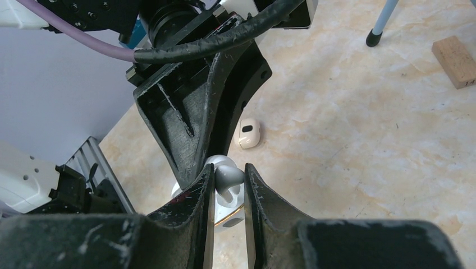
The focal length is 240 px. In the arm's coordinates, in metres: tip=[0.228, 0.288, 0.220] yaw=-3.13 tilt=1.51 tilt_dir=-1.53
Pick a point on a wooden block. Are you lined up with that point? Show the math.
Wooden block: pixel (450, 51)
Going straight down, the gripper lands at: (231, 169)
Gap right in the picture: about 0.225 m
Gap up in the picture: about 0.201 m
Picture right, in the arm's axes = (cos(yaw), sin(yaw)) = (cos(-3.13), sin(-3.13)) = (-1.000, -0.012)
Picture up, in the arm's axes = (-sin(yaw), cos(yaw)) = (0.012, -1.000)
Move = gap right * picture right + gap up * picture up = 0.225 * (-1.000, -0.012) + 0.201 * (0.012, -1.000) = (-0.223, -0.204) m
Goal = tip + move = (0.228, 0.288) + (-0.223, -0.204) = (0.005, 0.084) m
Distance to move = sqrt((-0.223)^2 + (-0.204)^2) = 0.302 m
Lined up (within 0.02 m)? 0.302 >= 0.02, so no
